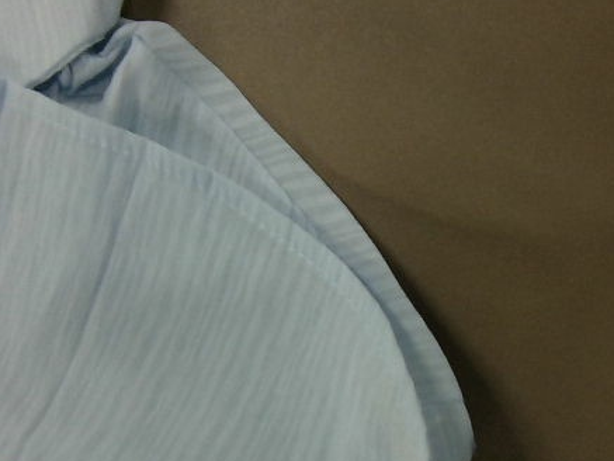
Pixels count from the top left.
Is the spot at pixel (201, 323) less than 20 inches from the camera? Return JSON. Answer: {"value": true}
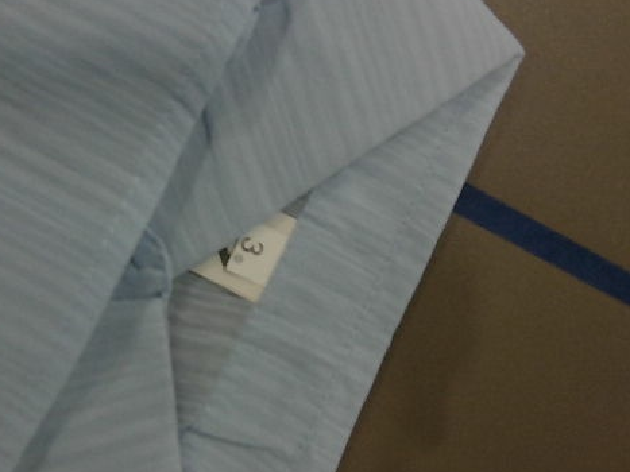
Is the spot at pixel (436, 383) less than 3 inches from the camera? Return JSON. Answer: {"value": false}
